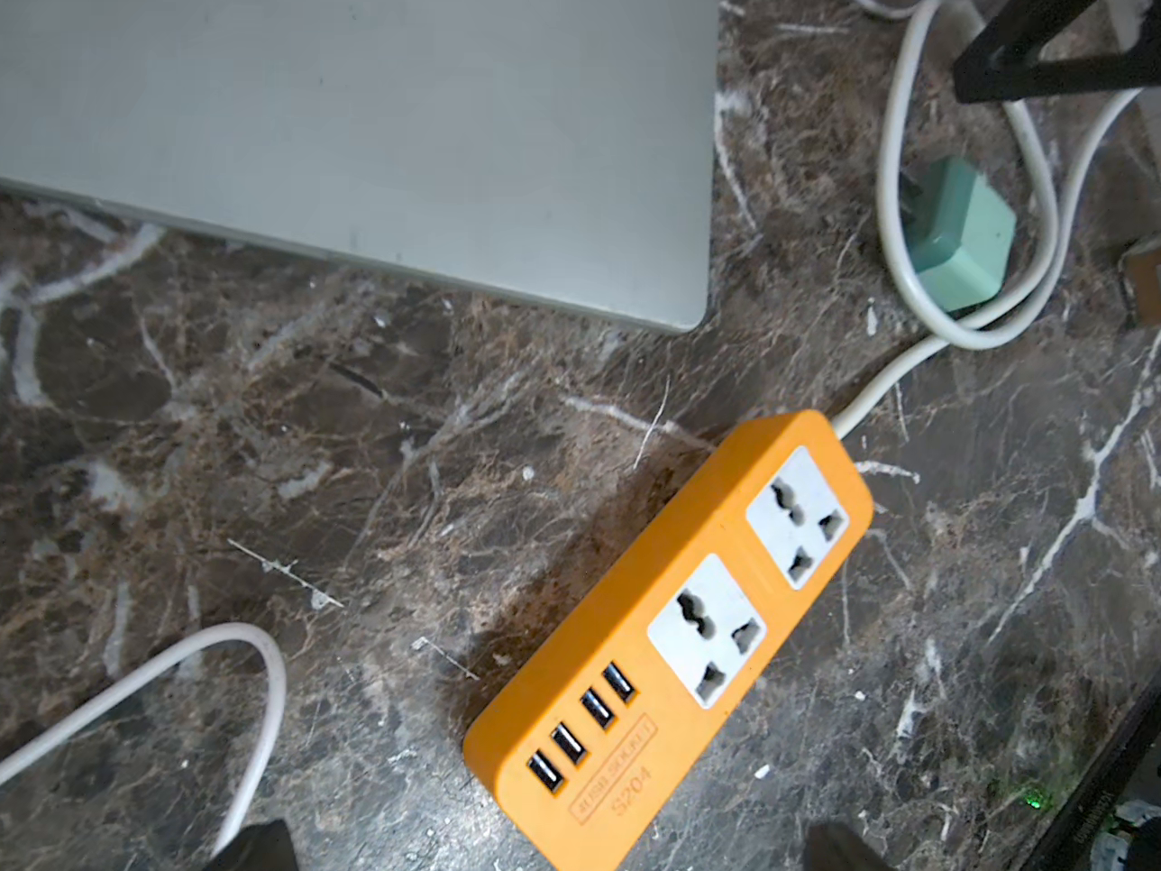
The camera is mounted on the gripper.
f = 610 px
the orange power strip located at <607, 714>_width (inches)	2
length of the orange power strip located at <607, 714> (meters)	0.16
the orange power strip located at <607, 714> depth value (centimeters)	17
